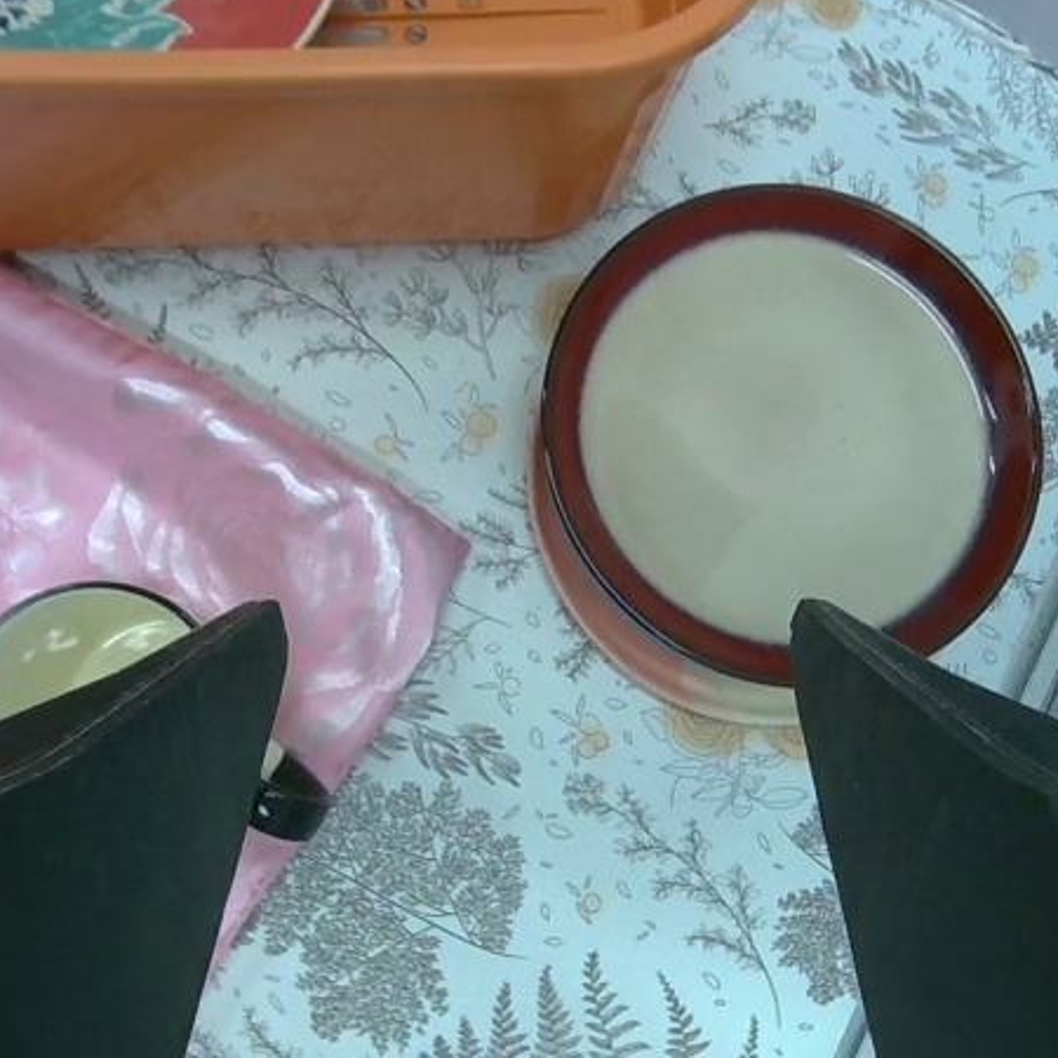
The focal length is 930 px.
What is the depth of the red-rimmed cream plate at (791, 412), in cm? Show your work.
True size ≈ 20.3 cm
Opposite edges: (548, 484), (1027, 376)
Size in the image = √((1027 − 548)² + (484 − 376)²) = 491 px
Distance from the camera = focal length × true size ÷ size in the image = 930 × 20.3 ÷ 491 = 38.5 cm
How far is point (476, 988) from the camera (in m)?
0.370
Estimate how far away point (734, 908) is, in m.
0.383
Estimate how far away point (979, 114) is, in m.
0.451
